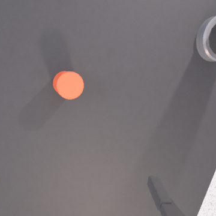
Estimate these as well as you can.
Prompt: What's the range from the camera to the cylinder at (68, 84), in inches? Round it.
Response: 12 in

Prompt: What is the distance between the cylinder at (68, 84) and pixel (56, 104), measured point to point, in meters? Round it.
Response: 0.07 m

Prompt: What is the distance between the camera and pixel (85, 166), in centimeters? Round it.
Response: 40 cm

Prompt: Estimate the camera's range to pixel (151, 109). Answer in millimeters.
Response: 427 mm

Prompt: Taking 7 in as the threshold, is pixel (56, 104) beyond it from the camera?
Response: Yes

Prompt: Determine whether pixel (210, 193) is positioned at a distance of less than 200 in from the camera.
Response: Yes

